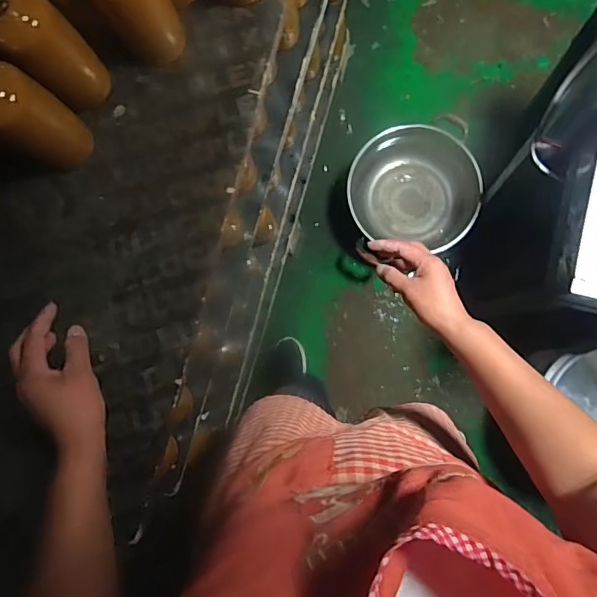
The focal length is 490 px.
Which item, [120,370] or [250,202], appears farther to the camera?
[250,202]

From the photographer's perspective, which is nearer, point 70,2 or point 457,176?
point 70,2

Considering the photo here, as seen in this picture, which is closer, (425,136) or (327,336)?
(425,136)

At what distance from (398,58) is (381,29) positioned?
101 mm

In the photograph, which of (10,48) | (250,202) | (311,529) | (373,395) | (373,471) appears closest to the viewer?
(311,529)

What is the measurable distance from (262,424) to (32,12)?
1.844ft

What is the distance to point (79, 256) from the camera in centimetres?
70.9

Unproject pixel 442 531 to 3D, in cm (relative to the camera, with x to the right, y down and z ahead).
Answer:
(6.0, 9.6, 19.8)

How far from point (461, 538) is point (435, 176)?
46.38 inches

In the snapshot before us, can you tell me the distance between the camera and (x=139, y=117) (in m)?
0.721

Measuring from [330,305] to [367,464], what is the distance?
93.4 centimetres

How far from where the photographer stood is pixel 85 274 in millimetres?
705

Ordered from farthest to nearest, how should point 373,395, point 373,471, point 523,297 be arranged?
1. point 373,395
2. point 523,297
3. point 373,471

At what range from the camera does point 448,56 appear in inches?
55.02

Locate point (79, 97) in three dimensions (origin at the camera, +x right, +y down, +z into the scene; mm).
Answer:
(-293, -274, 690)

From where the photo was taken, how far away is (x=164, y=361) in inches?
27.32

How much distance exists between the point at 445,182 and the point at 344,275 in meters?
0.372

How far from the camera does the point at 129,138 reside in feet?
2.369

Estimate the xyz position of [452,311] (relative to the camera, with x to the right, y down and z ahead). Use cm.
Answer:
(16.8, 1.4, 51.4)

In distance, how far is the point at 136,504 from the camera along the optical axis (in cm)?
67.6

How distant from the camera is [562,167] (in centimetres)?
77.5

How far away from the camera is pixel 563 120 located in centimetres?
72.2

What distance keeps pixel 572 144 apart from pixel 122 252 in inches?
27.60
